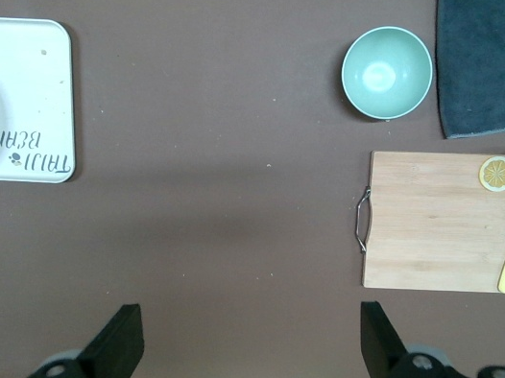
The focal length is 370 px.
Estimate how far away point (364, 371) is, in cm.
67.5
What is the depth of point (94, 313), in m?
0.669
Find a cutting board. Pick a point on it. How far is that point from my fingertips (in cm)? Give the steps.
Where the fingertips would meet: pixel (252, 308), depth ~ 16.4 cm
Cutting board: pixel (440, 229), depth ~ 62.3 cm
Forward = object depth - fingertip depth = 62.3 - 16.4 = 45.9 cm
Right of the fingertips ~ 28.6 cm
Down from the fingertips ~ 3.6 cm
Total distance = sqrt(forward**2 + right**2 + down**2) = sqrt(45.9**2 + 28.6**2 + 3.6**2) = 54.2 cm
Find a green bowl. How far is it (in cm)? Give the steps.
Position in the image: (386, 71)
Edge pixels: (387, 27), (387, 118)
Size in the image = 118 - 27 = 91 px
Physical size ~ 13.2 cm
Distance = focal length * physical size / size in the image = 370 * 13.2 / 91 = 53.7 cm
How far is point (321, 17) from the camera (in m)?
0.580
